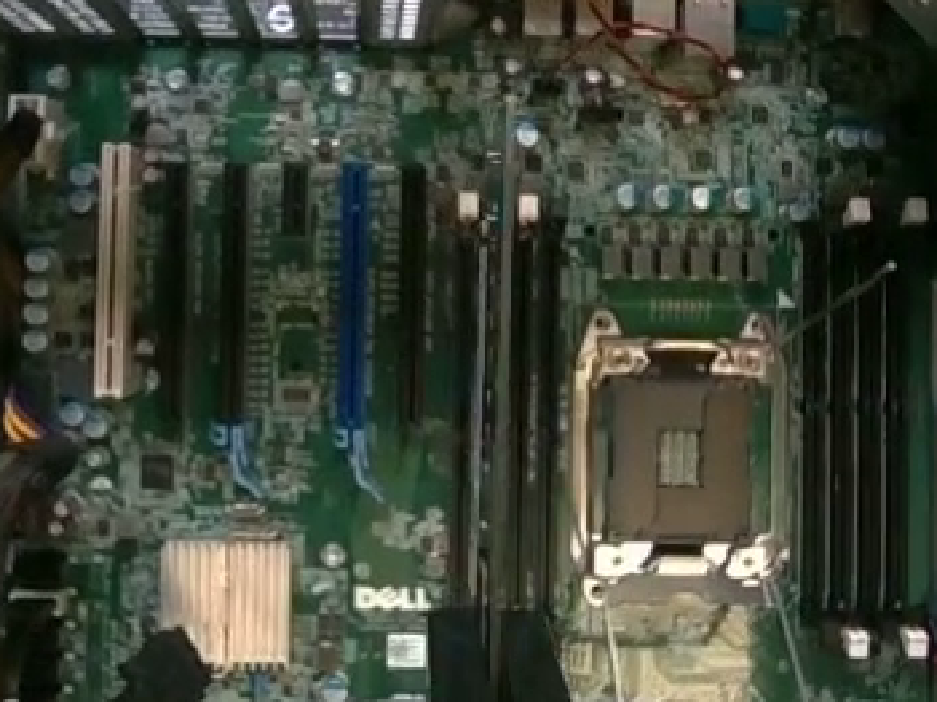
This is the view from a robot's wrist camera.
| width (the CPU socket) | 7.8 cm |
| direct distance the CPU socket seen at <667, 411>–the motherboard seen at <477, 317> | 7.5 cm |
